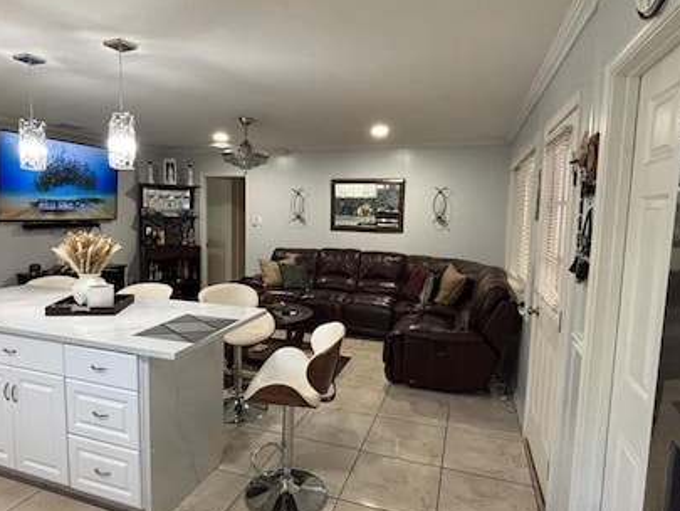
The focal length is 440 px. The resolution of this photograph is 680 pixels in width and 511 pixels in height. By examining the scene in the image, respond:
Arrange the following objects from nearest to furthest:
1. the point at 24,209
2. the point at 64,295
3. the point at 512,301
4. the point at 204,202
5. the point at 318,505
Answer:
the point at 318,505, the point at 64,295, the point at 512,301, the point at 24,209, the point at 204,202

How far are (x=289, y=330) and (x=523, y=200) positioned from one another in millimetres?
2680

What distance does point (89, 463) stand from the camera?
216 cm

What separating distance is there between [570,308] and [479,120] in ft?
9.72

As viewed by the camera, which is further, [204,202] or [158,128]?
[204,202]

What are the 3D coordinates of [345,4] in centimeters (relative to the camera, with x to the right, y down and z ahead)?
(2, -111, 196)

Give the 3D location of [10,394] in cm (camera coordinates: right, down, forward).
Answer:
(-175, 73, 226)

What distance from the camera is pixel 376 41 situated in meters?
2.39

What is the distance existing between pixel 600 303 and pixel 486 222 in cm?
426

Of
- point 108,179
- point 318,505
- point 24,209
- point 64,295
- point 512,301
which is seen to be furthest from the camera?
point 108,179

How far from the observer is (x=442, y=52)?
2.57 m

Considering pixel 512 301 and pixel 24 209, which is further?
pixel 24 209

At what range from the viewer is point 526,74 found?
117 inches

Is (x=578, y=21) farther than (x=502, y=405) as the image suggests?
No

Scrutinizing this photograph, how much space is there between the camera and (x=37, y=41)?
234 cm

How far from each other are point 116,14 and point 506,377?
3.84 meters

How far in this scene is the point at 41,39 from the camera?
232 cm

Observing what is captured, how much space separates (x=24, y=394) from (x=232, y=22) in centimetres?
217

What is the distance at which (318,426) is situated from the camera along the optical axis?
3.20m

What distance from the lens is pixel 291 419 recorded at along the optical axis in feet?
7.55

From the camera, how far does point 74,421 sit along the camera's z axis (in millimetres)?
2151

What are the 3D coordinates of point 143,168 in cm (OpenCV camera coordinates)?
(-304, -133, 666)

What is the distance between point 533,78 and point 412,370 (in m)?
2.42
